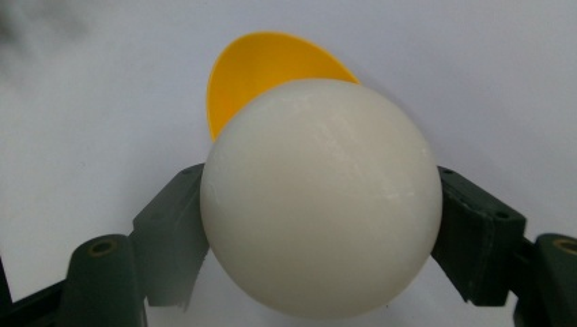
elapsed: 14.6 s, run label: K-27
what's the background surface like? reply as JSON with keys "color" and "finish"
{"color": "white", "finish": "plain"}
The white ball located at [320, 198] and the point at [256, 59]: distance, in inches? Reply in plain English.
Roughly 4.9 inches.
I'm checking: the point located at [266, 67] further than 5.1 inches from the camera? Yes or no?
Yes.
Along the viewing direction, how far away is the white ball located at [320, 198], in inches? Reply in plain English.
Roughly 2.6 inches from the viewpoint.
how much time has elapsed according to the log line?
The elapsed time is 14.6 s.
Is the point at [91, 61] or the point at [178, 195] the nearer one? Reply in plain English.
The point at [178, 195] is nearer the lens.
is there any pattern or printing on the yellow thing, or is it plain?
The yellow thing looks plain, with no pattern or printing on its visible part.
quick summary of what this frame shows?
Dark gripper jaws are on either side of a smooth white ball, with a curved yellow object partly hidden behind it on a pale surface.
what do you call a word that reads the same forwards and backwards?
a palindrome
